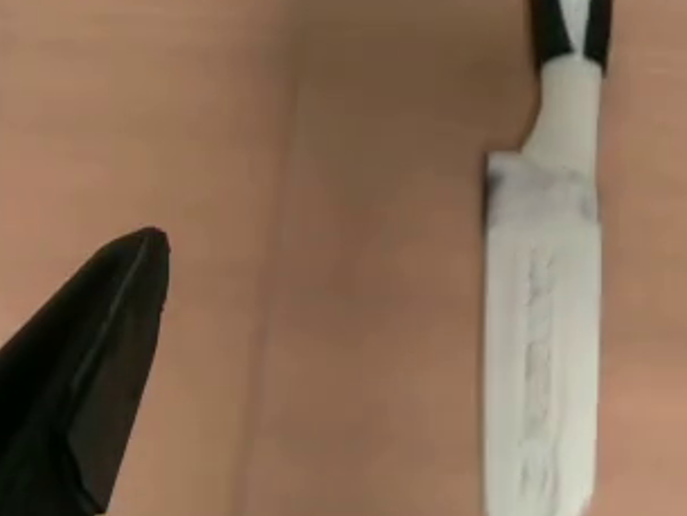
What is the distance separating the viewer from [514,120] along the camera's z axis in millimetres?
306

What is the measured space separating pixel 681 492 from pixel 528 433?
0.216 ft

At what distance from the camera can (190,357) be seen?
30.4 cm

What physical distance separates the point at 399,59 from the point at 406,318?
0.11 meters

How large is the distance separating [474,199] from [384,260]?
45 mm

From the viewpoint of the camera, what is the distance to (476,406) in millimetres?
290

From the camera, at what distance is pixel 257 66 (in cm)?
32.2

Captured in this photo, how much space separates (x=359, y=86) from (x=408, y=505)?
174 millimetres

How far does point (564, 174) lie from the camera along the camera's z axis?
288 millimetres

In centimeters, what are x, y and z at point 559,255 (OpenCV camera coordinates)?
(8.5, -0.1, 28.4)

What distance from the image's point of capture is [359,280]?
302 mm

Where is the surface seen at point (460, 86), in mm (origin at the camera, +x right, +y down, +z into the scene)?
(50, -73, 312)

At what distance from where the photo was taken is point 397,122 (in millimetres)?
312

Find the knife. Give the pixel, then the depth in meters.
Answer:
(555,291), 0.282 meters

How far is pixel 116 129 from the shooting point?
324 millimetres
